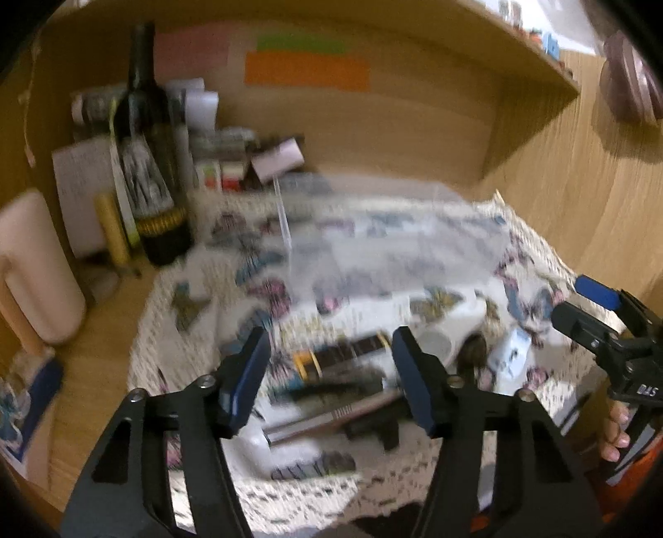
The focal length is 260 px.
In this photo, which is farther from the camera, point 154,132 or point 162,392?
point 154,132

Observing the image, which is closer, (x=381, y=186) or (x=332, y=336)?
(x=332, y=336)

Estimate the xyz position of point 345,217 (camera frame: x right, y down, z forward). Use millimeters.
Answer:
(21, -76, 381)

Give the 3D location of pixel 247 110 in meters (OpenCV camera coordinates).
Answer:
(-0.136, -0.251, 0.337)

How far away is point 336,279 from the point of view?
25.3cm

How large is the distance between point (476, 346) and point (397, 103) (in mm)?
412

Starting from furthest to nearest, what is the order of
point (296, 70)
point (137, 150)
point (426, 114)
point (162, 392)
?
point (426, 114)
point (296, 70)
point (137, 150)
point (162, 392)

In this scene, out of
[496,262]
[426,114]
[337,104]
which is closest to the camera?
[496,262]

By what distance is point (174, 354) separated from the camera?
0.165m

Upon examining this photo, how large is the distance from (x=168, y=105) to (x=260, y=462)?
0.325 m

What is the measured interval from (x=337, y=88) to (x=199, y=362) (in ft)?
1.389

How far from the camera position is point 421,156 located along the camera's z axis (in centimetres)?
45.7

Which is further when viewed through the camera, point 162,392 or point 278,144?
point 278,144

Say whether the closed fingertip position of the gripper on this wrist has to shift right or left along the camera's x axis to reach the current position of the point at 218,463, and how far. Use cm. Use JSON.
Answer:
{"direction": "left", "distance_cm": 2.7}

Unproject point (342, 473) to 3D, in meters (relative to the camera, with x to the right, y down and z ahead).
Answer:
(0.007, 0.127, 0.119)

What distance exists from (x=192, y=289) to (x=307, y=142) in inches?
11.97

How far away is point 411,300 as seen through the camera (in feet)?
0.826

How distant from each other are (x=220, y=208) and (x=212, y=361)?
22.0cm

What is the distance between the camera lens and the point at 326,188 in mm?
335

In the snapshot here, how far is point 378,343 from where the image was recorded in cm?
19.7

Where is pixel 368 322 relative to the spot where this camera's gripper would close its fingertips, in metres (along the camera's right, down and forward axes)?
(0.033, 0.015, 0.094)

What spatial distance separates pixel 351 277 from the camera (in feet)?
0.848

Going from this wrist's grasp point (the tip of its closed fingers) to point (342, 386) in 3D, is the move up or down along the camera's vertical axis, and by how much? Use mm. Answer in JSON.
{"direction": "down", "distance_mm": 52}

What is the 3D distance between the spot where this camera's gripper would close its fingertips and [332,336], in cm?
8.0

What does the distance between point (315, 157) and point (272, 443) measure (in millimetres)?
416

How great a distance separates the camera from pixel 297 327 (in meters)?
0.210

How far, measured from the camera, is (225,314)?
210 mm
